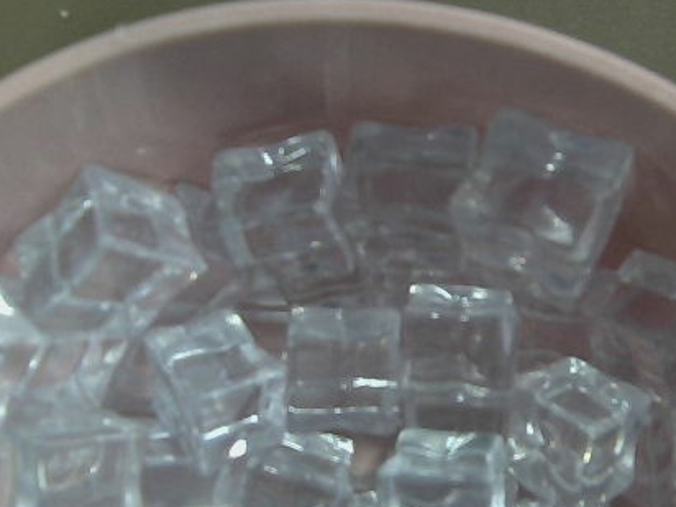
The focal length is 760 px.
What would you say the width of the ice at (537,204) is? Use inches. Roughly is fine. Around 1 in.
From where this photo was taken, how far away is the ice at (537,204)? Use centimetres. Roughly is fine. Around 13 cm.
